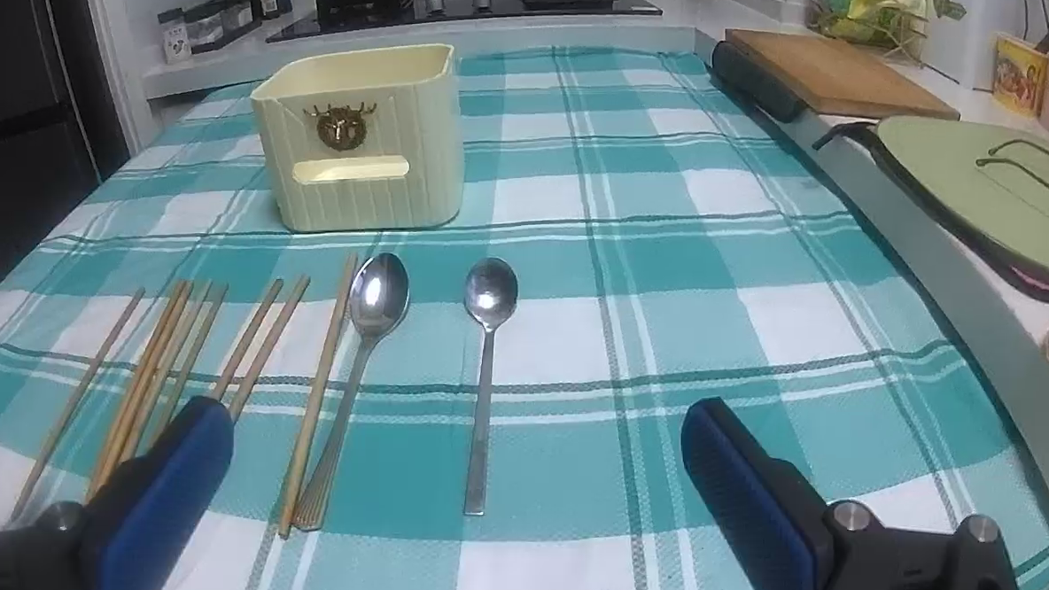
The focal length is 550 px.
<question>To move the wooden board at (830, 74) onto the spot where the smaller spoon at (491, 287) is, which way and how far in camera left/right, up/down and forward/back?
A. left by 40 cm, then up by 22 cm, then back by 14 cm B. right by 40 cm, then down by 22 cm, then back by 14 cm C. left by 40 cm, then down by 22 cm, then back by 14 cm D. right by 40 cm, then up by 22 cm, then back by 14 cm</question>
<answer>C. left by 40 cm, then down by 22 cm, then back by 14 cm</answer>
<question>If the cream utensil holder at (363, 147) were slid to the smaller spoon at (491, 287), which way would it move in the image, down or up?
A. up B. down</question>
<answer>B. down</answer>
<question>If you start at the larger spoon at (377, 298) and move toward the wooden board at (830, 74) in the picture, do you go down or up?
A. up B. down</question>
<answer>A. up</answer>
<question>Toward which side of the frame must the larger spoon at (377, 298) be moved to get to the wooden board at (830, 74)? Choose left or right.
A. right B. left</question>
<answer>A. right</answer>
<question>The cream utensil holder at (363, 147) is the target. Which way does the wooden board at (830, 74) have to move in the image to reach it, right or left?
A. right B. left</question>
<answer>B. left</answer>
<question>Is the cream utensil holder at (363, 147) too wide to go between the gripper's fingers at their full opening of 10 cm?
A. No B. Yes</question>
<answer>B. Yes</answer>
